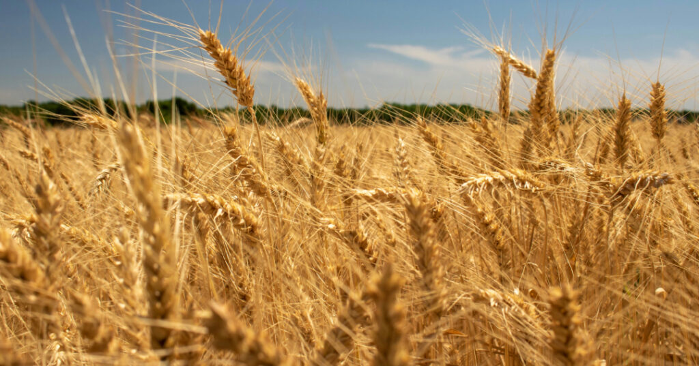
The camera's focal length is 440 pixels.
Let's figure out how wide the wheat ear at (151, 235) is. Reply in plain English.
Roughly 0.5 inches.
Range to the wheat ear at (151, 235)? Reply in plain English.
7.7 inches or so.
How much distance separates the camera from the tall wheat stalk leaning? Reply in plain English.
It's about 16.7 inches away.
